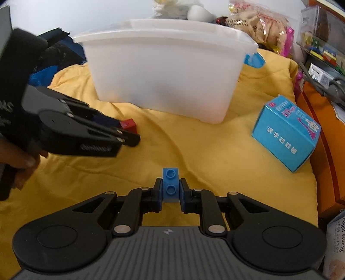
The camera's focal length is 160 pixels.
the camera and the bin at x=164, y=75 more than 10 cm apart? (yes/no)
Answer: yes
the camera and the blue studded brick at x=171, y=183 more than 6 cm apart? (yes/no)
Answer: yes
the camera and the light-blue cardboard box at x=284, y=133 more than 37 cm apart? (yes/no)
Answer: no
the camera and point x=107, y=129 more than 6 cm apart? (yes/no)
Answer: yes
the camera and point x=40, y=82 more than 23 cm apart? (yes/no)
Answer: yes
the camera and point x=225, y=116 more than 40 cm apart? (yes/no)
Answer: no
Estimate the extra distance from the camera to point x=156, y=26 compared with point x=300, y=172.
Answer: 9.3 cm
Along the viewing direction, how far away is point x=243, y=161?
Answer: 19.7 cm
